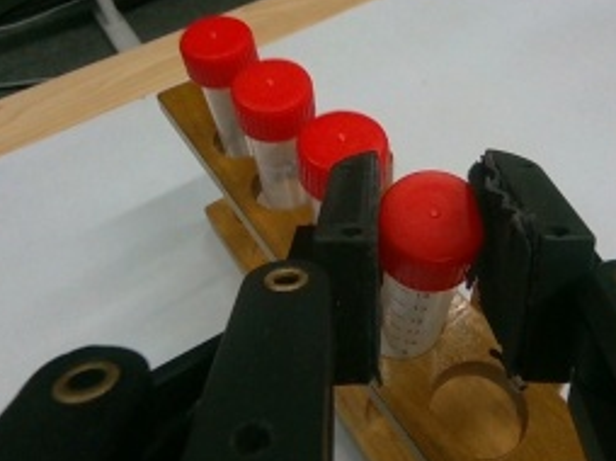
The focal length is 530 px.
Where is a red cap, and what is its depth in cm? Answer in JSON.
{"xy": [432, 234], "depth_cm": 8.6}
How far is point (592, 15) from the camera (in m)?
0.39
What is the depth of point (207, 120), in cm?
19.1
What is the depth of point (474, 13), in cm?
39.9
